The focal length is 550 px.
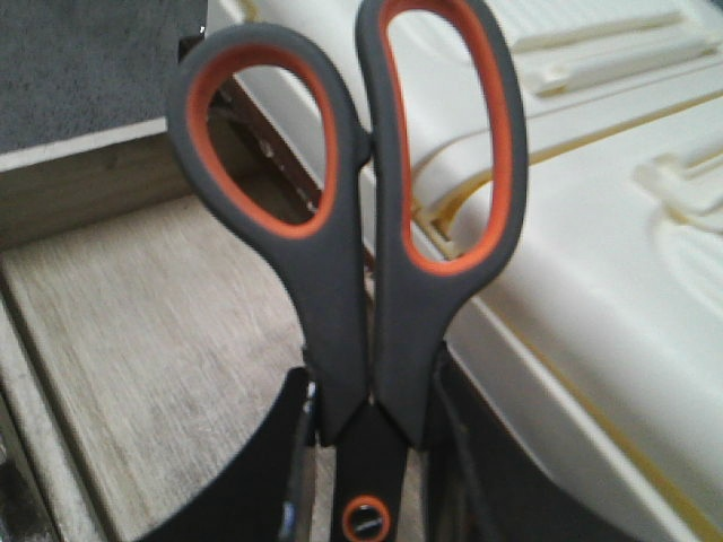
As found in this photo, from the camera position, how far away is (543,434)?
15.3 centimetres

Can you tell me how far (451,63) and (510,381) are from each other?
106mm

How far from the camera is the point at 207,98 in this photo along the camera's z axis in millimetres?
111

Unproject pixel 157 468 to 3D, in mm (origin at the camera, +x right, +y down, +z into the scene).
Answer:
(-81, 81, 216)

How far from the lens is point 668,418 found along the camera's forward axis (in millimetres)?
126

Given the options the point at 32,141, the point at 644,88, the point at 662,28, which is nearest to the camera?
the point at 644,88

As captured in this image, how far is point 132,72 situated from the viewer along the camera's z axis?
558 mm

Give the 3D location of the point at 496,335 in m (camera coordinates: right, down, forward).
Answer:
(0.037, 0.022, 0.158)

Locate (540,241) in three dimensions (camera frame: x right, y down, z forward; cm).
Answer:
(4.7, -0.5, 14.8)

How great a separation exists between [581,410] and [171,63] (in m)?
0.567

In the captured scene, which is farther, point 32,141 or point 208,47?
point 32,141

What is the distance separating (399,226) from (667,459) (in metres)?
0.083

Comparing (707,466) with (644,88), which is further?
(644,88)

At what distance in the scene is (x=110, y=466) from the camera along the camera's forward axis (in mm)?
212

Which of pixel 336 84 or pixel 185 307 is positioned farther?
pixel 185 307

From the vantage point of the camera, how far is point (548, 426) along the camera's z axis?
0.151 metres

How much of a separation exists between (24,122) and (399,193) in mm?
479

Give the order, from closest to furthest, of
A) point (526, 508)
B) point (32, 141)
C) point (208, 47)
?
point (526, 508) < point (208, 47) < point (32, 141)

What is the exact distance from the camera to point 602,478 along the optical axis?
14.1 cm

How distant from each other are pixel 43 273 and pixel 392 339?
0.682 feet

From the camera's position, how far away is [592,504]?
0.480ft

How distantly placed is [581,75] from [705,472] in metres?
0.137

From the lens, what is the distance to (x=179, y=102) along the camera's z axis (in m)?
0.107
